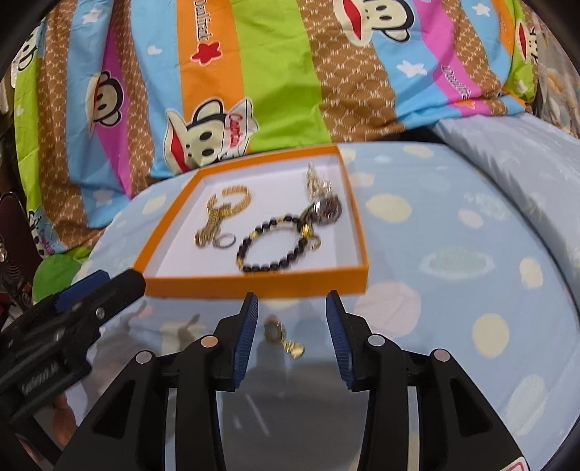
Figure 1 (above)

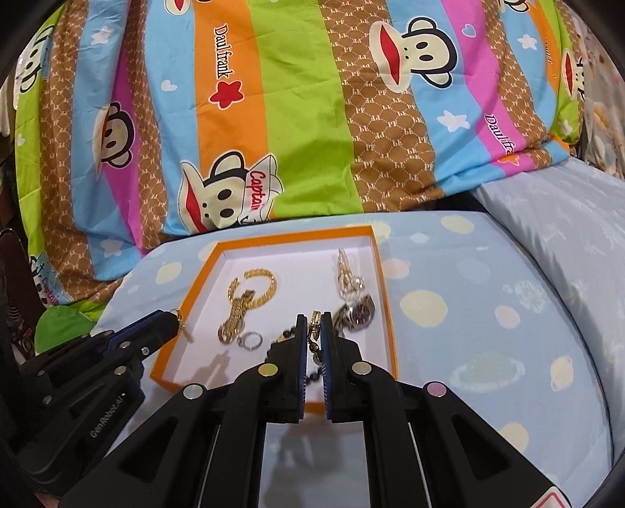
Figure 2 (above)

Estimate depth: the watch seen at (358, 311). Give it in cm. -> 20.9 centimetres
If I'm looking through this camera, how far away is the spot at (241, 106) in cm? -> 37.1 centimetres
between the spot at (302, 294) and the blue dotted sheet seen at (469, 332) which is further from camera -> the spot at (302, 294)
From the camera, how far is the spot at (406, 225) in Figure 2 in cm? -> 32.6 centimetres
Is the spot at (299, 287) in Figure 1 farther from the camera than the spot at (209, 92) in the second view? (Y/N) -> N
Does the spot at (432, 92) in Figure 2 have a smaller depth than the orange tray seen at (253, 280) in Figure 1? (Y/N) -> N
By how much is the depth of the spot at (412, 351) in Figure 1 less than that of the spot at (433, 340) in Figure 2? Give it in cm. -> 7.1 centimetres
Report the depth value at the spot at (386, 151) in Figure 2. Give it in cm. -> 37.7 centimetres
